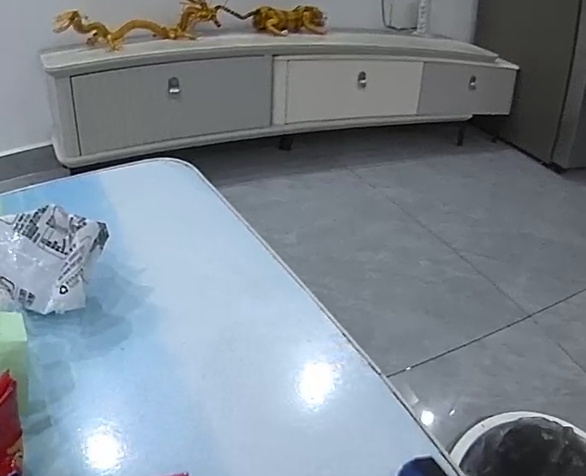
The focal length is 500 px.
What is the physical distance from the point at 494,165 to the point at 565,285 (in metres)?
0.780

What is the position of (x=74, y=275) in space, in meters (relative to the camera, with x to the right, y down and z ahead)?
(-0.116, 0.018, 0.247)

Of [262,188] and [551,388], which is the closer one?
[551,388]

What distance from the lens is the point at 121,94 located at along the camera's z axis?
4.083ft

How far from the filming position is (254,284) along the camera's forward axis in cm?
31.4

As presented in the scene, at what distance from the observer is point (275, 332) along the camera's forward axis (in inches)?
10.97

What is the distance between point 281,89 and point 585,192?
133.1cm

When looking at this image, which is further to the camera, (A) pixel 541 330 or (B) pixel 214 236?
(A) pixel 541 330

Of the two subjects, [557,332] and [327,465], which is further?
[557,332]

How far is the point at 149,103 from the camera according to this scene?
4.266 ft

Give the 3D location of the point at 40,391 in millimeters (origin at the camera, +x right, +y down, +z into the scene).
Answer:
(-128, 77, 223)

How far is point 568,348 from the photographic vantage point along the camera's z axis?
1.008m

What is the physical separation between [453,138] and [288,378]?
203.1cm

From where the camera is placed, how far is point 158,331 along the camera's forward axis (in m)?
0.270

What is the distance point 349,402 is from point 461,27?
2.275m

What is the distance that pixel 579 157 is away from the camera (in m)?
1.951

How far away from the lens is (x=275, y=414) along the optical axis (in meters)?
0.230
